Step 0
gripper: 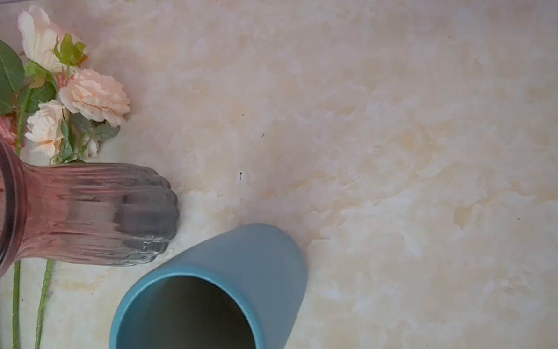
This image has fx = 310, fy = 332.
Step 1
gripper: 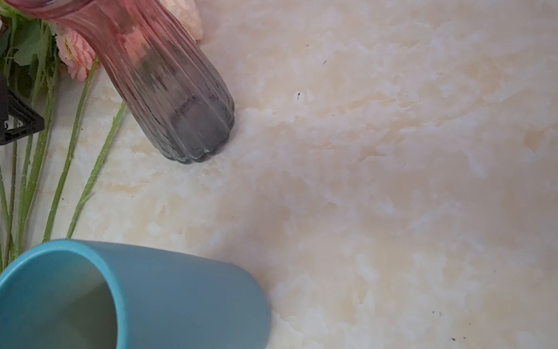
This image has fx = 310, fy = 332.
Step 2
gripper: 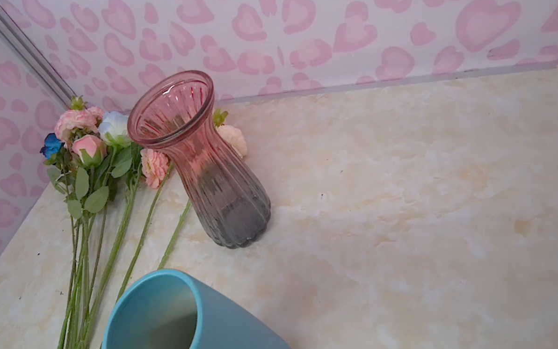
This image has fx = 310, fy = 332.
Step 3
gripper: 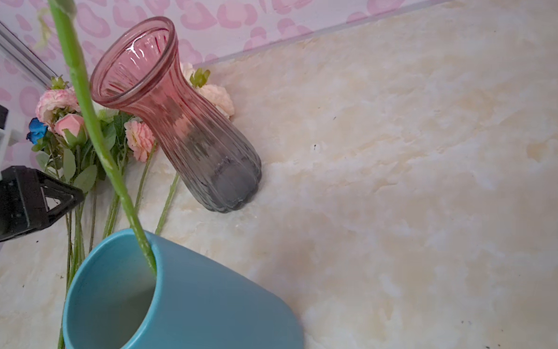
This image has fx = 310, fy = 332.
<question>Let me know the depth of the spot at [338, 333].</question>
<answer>~12.1 inches</answer>
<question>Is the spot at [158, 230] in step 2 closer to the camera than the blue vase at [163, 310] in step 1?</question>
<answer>No</answer>
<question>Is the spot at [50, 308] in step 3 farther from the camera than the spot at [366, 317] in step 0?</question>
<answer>Yes</answer>
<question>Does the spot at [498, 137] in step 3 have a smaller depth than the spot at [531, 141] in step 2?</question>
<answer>Yes</answer>
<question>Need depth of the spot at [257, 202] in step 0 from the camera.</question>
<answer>~13.6 inches</answer>
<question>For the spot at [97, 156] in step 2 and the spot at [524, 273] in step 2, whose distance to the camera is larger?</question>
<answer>The spot at [97, 156] in step 2</answer>
